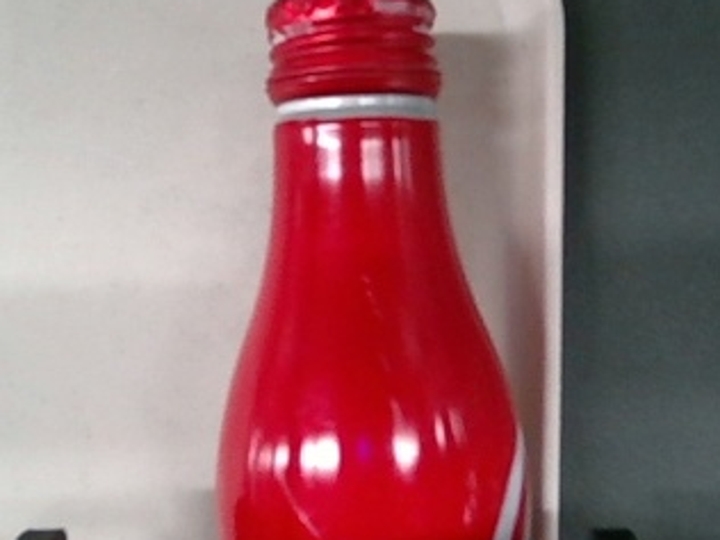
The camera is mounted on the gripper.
Operator: Estimate the camera's range to the coke bottle at (x=365, y=379). Give it in cm. Format: JSON
Robot: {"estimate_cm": 12.9}
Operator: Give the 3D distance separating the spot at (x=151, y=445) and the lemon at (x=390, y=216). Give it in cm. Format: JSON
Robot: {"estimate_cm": null}
Operator: The spot at (x=486, y=367) — depth in cm? Format: JSON
Robot: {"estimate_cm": 13.8}
Operator: Next, the distance between the spot at (x=374, y=80) and the spot at (x=279, y=178). Give it in cm. Format: JSON
Robot: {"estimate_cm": 2.3}
